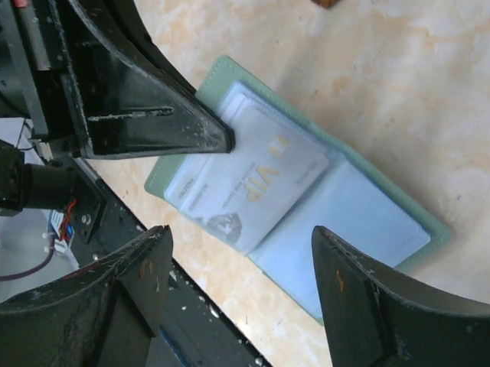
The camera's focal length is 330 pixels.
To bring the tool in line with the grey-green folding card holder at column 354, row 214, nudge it right.
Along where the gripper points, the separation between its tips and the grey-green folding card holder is 1.1 in.
